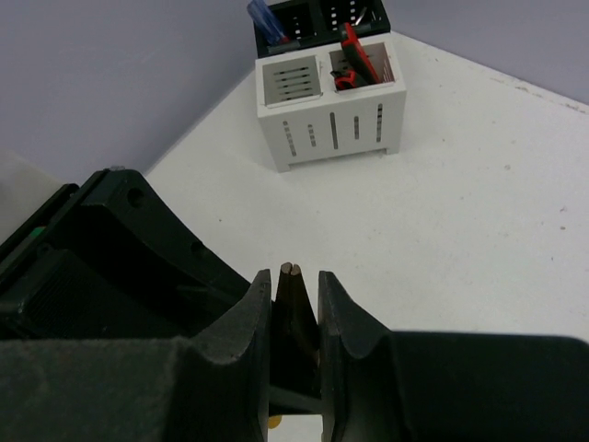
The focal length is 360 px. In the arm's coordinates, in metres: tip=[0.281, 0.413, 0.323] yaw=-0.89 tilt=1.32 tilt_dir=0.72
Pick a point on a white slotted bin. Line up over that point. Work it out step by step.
White slotted bin: pixel (311, 122)
Spot straight below the gripper: (294, 280)
Offset right in the image ≈ -0.014 m, after correcting for the viewing angle (in raw pixels, the point is right of the landing spot)
Offset up in the image ≈ 0.284 m
Image right, in the arm's axes = (cos(yaw), sin(yaw)) = (cos(-0.89), sin(-0.89)) = (0.629, -0.777)
Image up, in the arm's axes = (-sin(yaw), cos(yaw)) = (0.777, 0.629)
Move = offset right · image right + offset up · image up = -0.014 · (0.629, -0.777) + 0.284 · (0.777, 0.629) = (0.212, 0.190) m
Target = tip + move = (0.281, 0.413) + (0.212, 0.190) = (0.493, 0.603) m
Distance to move = √(0.212² + 0.190²) = 0.285 m
Lined up before moving (within 0.02 m)? 0.285 ≥ 0.02, so no
